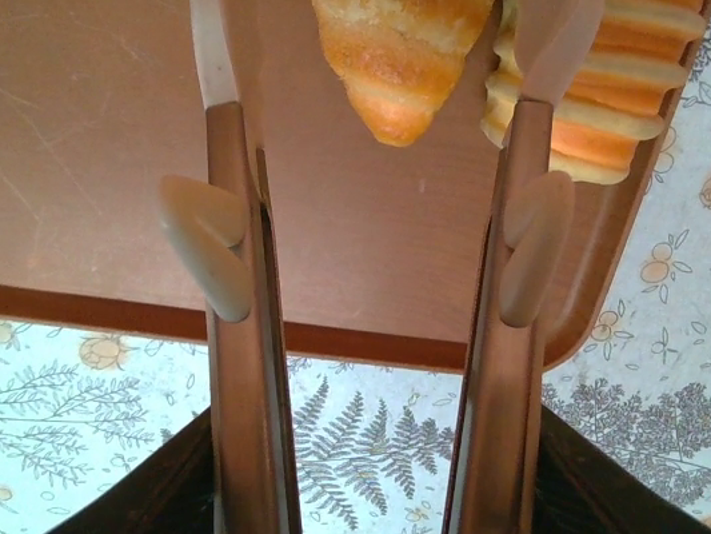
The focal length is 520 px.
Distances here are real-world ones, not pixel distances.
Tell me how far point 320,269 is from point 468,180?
0.07m

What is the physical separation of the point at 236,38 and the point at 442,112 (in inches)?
4.74

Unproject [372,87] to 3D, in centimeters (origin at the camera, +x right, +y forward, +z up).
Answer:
(0.6, 16.4, 5.7)

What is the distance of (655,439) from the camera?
0.27 m

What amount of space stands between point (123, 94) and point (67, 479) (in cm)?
20.0

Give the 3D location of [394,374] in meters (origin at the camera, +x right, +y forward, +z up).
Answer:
(0.019, 0.250, -0.051)

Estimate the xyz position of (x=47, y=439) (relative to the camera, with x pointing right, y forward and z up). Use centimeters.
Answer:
(-15.2, 25.9, -8.5)

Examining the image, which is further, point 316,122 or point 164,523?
point 316,122

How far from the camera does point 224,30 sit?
90 millimetres

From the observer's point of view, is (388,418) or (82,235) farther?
(388,418)

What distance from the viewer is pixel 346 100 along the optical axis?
0.639 feet

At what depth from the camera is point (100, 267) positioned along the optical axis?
220 mm

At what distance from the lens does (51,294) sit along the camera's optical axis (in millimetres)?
223

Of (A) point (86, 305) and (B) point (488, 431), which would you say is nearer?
(B) point (488, 431)

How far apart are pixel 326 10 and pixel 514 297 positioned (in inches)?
4.75

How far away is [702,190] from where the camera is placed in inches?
8.57

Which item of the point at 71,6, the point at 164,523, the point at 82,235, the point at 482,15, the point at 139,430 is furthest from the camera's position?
the point at 139,430

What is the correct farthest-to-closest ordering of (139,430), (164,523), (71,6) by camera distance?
(139,430) → (71,6) → (164,523)

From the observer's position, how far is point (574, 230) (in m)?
0.22

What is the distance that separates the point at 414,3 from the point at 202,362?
178 mm

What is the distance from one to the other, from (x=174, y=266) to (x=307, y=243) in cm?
5.8

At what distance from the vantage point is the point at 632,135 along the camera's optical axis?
167 mm

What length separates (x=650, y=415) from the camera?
0.27m
